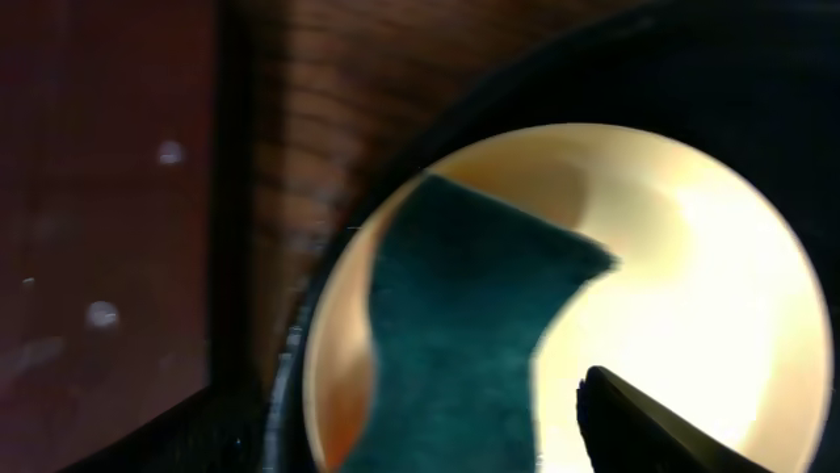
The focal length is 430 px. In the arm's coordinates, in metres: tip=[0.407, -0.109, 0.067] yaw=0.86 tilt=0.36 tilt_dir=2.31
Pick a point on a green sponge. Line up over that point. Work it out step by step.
Green sponge: at (479, 268)
Where the gripper would land: (413, 308)
Error right in the image ≈ 0.025 m
Error up in the image ≈ 0.016 m
Image right, in the arm's axes = (cos(yaw), sin(yaw)) = (cos(0.86), sin(0.86)) = (0.652, 0.758)
Image up, in the arm's axes = (-sin(yaw), cos(yaw)) = (-0.758, 0.652)
Move = error right · image right + error up · image up = 0.025 · (0.652, 0.758) + 0.016 · (-0.758, 0.652) = (0.004, 0.029) m
New position = tip + move = (0.407, -0.109) + (0.004, 0.029) = (0.411, -0.080) m
Distance to move = √(0.004² + 0.029²) = 0.029 m
Lined up before moving (within 0.02 m)? 0.029 ≥ 0.02, so no
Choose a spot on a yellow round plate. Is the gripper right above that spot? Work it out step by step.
Yellow round plate: at (701, 321)
Where the gripper would land: (413, 308)
Error right in the image ≈ 0.113 m
Error up in the image ≈ -0.004 m
Image right, in the arm's axes = (cos(yaw), sin(yaw)) = (cos(0.86), sin(0.86)) = (0.652, 0.758)
Image up, in the arm's axes = (-sin(yaw), cos(yaw)) = (-0.758, 0.652)
Move = error right · image right + error up · image up = 0.113 · (0.652, 0.758) + (-0.004) · (-0.758, 0.652) = (0.077, 0.083) m
New position = tip + move = (0.407, -0.109) + (0.077, 0.083) = (0.484, -0.026) m
Distance to move = √(0.077² + 0.083²) = 0.113 m
Lined up (within 0.02 m)? 0.113 ≥ 0.02, so no
